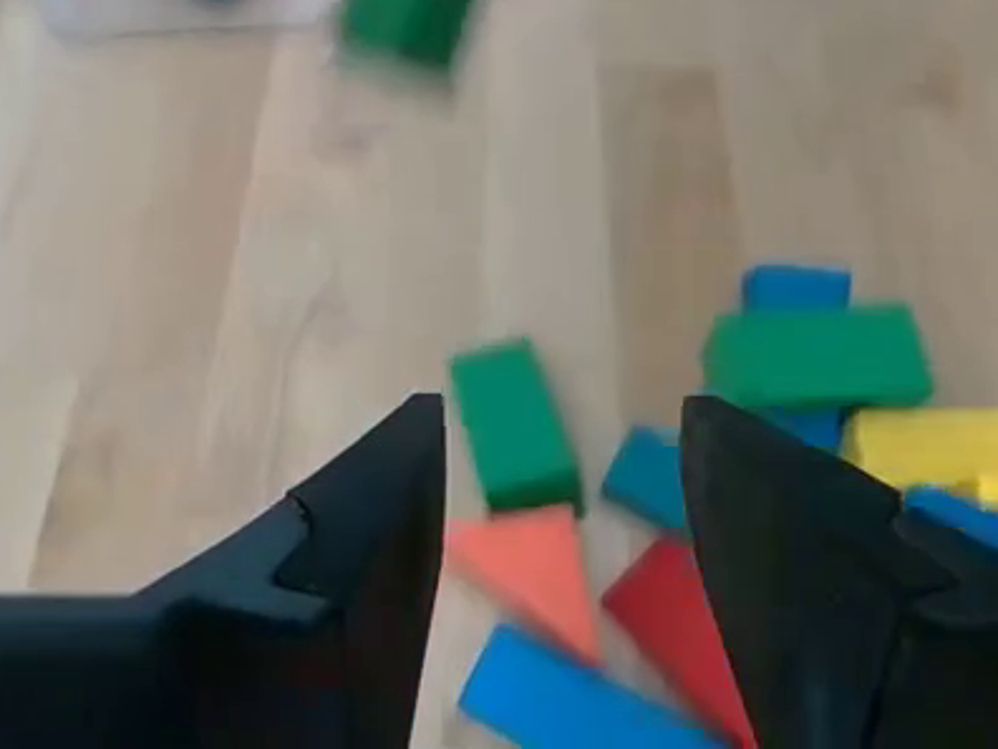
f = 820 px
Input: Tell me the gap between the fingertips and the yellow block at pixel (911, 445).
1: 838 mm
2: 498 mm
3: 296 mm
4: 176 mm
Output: 4: 176 mm
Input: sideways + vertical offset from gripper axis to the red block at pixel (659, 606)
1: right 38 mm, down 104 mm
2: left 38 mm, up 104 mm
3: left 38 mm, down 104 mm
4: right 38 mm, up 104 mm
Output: 1: right 38 mm, down 104 mm
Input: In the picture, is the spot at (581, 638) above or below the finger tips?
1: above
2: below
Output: 2: below
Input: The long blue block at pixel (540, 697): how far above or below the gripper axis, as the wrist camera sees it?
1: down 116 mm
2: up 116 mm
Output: 1: down 116 mm
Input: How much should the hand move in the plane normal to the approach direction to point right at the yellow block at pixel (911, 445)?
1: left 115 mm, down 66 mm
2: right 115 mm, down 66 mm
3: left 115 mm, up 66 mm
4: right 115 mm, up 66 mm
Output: 2: right 115 mm, down 66 mm
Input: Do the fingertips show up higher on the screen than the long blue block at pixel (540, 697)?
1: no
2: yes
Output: 2: yes
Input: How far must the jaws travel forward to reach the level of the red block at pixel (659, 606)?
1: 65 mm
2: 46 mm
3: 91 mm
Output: 3: 91 mm
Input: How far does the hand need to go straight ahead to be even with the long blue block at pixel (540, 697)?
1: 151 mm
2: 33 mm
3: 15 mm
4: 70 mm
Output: 4: 70 mm
